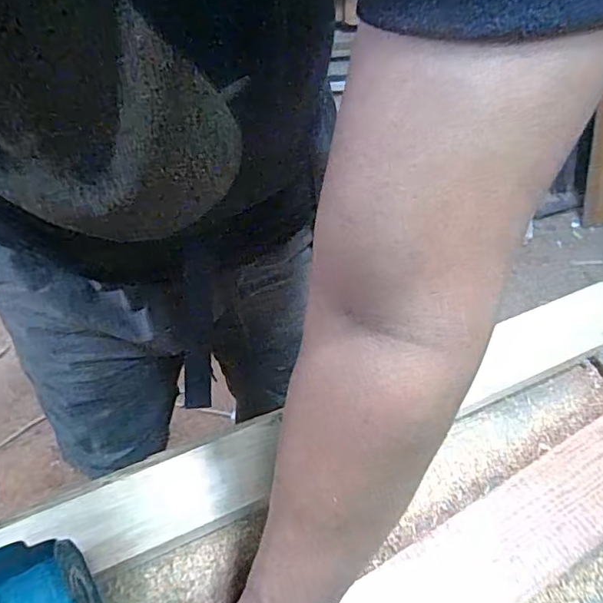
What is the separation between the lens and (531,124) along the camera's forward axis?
16.1 cm

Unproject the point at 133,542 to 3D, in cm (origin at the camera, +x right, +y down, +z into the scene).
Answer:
(-15.2, 22.2, 46.8)

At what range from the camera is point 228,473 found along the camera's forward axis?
507mm

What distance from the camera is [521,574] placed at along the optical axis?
1.237ft

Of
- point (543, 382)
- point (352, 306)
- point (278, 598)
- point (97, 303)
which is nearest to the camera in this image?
point (352, 306)

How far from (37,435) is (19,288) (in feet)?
2.982

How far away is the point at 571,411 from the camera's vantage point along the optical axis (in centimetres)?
56.6

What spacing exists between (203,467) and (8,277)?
0.823 ft

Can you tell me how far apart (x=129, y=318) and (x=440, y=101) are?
412 mm

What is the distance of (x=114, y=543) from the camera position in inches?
18.46

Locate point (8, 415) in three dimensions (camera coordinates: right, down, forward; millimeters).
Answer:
(-737, 294, 1357)

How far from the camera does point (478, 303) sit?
189 mm

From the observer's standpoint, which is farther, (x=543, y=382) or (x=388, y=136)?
(x=543, y=382)

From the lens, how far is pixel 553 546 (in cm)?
39.0

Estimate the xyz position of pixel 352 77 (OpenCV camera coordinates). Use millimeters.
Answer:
(18, -77, 178)

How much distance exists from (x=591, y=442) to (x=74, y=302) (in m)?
0.507

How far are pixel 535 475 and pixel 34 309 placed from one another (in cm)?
49.0

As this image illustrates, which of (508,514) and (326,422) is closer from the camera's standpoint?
(326,422)

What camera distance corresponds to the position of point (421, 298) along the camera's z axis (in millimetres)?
184

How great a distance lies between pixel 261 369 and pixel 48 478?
940mm

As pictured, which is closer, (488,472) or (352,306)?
(352,306)

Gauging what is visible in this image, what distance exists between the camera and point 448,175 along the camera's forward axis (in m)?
0.164

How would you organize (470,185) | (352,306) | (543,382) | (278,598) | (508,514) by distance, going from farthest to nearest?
1. (543,382)
2. (508,514)
3. (278,598)
4. (352,306)
5. (470,185)
